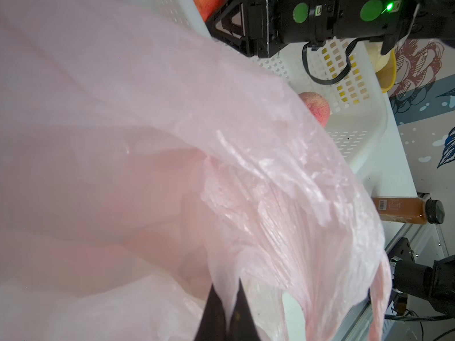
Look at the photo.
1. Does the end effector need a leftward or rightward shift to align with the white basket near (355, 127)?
right
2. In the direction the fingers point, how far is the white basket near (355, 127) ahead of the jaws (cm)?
25.0 centimetres
